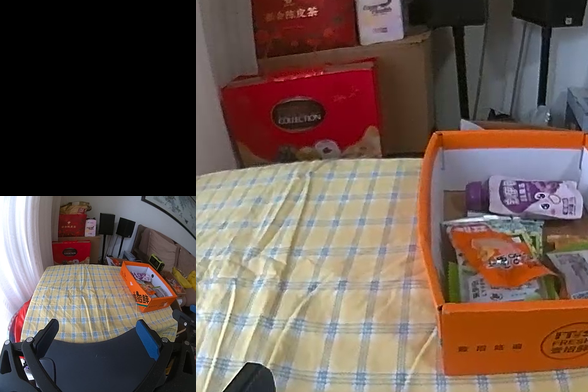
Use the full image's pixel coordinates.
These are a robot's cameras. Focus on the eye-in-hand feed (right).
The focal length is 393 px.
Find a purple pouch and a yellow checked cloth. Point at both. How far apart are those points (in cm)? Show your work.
Purple pouch: at (528, 197), depth ~ 39.3 cm
Yellow checked cloth: at (295, 264), depth ~ 36.1 cm
Gap across the image ~ 24.1 cm
Depth gap = 39.3 - 36.1 = 3.2 cm
Straight-line distance = sqrt(gap across the image**2 + depth gap**2) = sqrt(24.1**2 + 3.2**2) = 24.3 cm
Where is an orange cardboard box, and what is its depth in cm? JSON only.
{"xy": [550, 344], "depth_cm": 24.3}
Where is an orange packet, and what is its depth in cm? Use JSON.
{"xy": [500, 260], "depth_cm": 28.2}
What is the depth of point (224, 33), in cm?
62.9
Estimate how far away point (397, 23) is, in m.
0.724
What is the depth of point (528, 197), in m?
0.393
